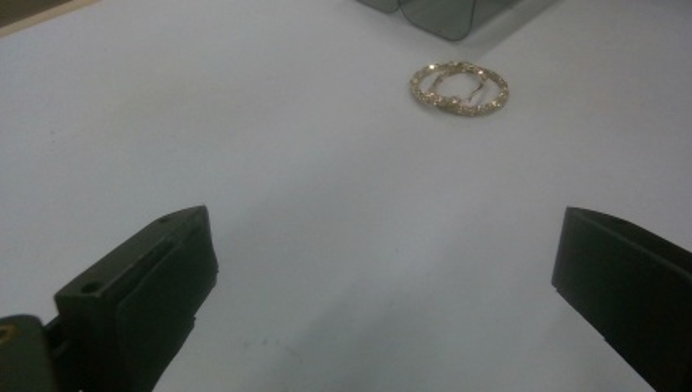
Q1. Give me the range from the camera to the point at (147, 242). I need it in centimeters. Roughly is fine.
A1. The camera is 7 centimeters from the point at (147, 242).

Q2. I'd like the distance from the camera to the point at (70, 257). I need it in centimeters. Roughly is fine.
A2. Estimated at 17 centimeters.

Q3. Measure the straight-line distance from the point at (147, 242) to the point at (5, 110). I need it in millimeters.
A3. Estimated: 275 millimeters.

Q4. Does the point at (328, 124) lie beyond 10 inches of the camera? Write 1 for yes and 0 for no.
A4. 0

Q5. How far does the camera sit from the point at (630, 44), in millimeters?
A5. Estimated at 212 millimeters.

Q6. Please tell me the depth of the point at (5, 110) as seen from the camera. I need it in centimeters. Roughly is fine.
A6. The point at (5, 110) sits about 25 centimeters away.

